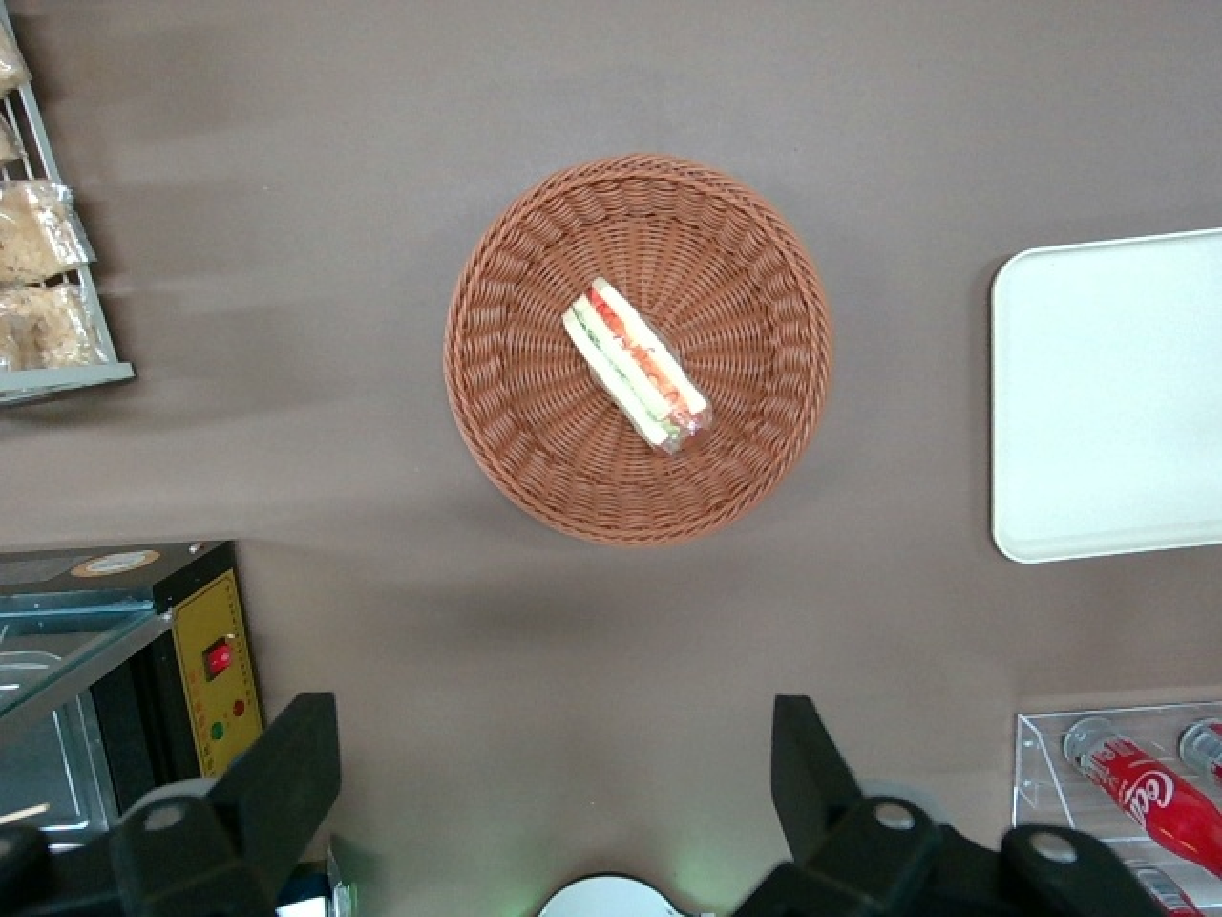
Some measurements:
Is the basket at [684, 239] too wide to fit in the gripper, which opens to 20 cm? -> Yes
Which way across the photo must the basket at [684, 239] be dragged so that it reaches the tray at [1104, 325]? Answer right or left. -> right
